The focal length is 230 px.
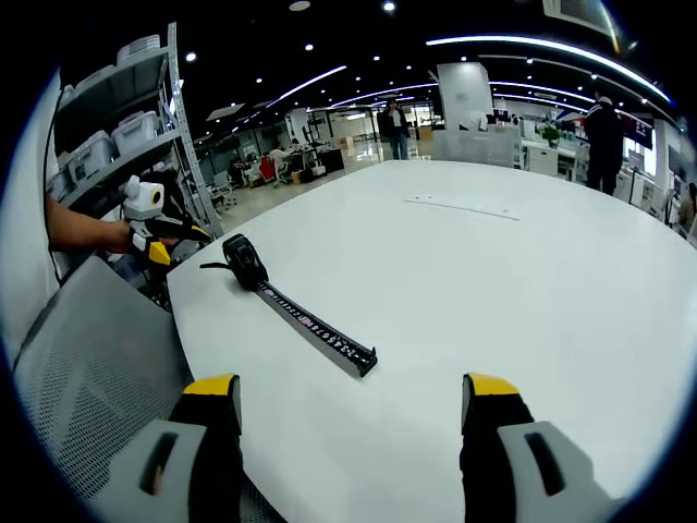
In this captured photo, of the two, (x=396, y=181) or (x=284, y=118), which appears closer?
(x=396, y=181)

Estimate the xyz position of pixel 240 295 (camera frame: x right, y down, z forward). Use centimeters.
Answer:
(-19.1, 4.5, 35.7)

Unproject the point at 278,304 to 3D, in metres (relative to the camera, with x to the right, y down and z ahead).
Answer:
(-0.102, 0.048, 0.302)

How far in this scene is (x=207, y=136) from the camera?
460.9cm

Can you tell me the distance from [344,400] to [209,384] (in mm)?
134

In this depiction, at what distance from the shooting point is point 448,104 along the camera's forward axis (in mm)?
4390

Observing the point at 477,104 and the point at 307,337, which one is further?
the point at 477,104

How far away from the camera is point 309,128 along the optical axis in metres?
5.346

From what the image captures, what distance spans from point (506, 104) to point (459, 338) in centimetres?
694.2

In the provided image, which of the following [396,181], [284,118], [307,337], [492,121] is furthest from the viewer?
[284,118]

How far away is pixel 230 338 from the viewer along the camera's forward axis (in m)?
0.275

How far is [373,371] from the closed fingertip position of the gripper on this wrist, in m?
0.091

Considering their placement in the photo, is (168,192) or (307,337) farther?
(168,192)

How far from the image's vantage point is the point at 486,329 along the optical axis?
21.4 centimetres

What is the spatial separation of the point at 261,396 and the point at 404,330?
16.8 centimetres

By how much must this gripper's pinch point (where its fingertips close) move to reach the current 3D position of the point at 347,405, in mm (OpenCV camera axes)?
(-8, 61, 56)

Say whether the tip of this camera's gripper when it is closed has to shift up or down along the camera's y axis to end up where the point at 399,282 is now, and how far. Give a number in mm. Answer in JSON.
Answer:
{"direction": "up", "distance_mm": 43}

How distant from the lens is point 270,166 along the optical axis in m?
4.962

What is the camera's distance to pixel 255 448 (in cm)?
14.9

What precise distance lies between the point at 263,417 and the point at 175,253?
41.60 inches

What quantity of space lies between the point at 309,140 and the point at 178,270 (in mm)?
6104

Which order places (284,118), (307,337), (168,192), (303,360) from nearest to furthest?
1. (303,360)
2. (307,337)
3. (168,192)
4. (284,118)

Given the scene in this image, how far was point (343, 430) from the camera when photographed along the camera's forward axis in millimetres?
161

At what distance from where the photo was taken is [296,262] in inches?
16.13

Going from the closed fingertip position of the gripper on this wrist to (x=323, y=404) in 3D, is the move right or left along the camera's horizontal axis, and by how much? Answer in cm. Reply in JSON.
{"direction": "left", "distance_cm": 3.1}

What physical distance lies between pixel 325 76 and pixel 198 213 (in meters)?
5.169

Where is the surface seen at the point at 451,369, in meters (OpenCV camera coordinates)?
(0.092, 0.095, 0.188)
